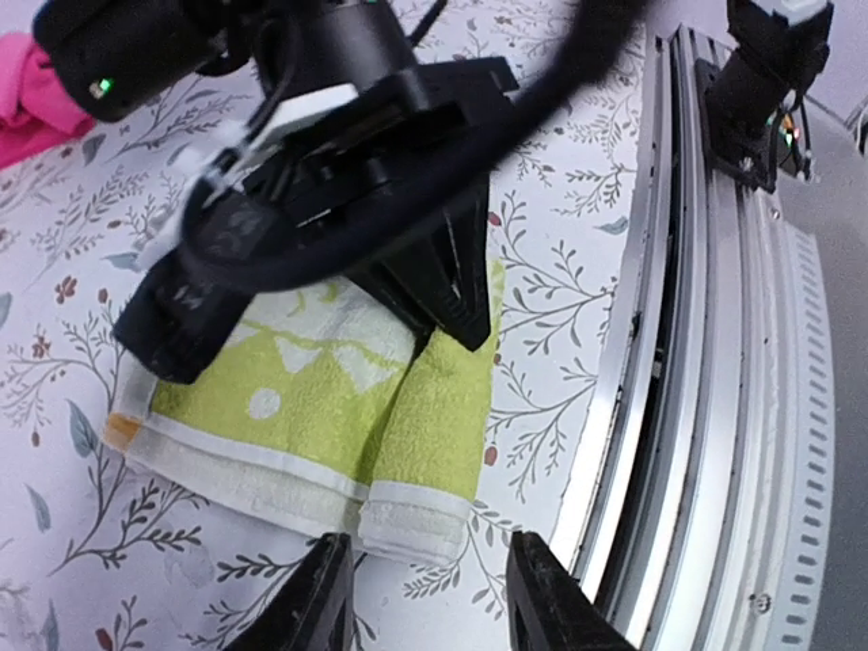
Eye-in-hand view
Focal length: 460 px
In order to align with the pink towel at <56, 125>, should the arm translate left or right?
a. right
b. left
b.
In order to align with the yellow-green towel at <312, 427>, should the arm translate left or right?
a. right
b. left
b.
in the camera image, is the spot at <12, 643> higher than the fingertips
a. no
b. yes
a.
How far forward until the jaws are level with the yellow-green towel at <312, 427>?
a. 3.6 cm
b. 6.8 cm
b.
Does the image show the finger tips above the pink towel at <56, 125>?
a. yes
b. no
b.
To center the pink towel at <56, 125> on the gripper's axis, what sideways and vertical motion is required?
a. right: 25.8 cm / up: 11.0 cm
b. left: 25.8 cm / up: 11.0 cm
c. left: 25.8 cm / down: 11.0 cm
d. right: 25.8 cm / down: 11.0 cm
b.
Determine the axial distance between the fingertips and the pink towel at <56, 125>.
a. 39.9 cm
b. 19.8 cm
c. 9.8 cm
b.
